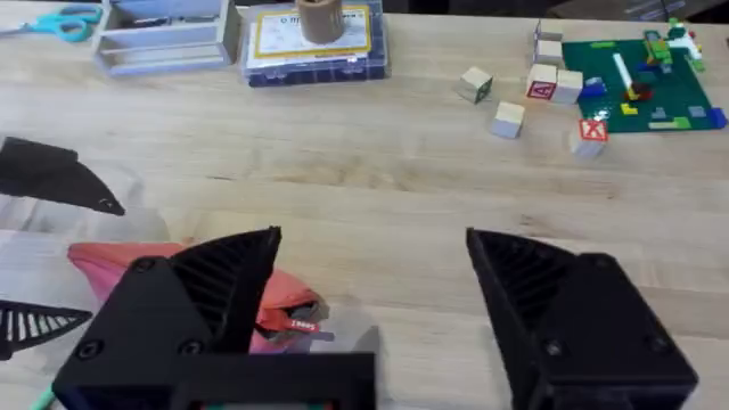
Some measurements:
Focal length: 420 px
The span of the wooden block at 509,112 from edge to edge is 3.2 cm.
